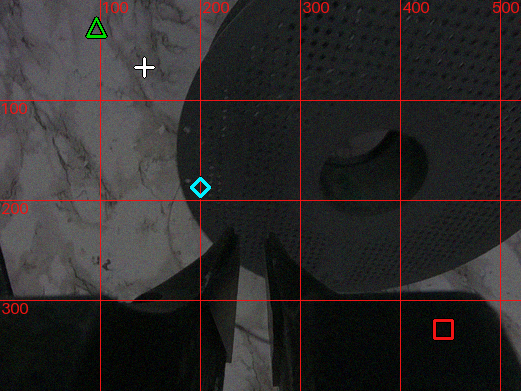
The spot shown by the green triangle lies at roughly 29 cm from the camera.
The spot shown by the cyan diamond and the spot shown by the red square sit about 14 cm from each other.
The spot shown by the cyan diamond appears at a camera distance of 16 cm.
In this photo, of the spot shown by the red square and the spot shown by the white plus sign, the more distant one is the spot shown by the white plus sign.
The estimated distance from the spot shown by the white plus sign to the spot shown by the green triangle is 6 cm.
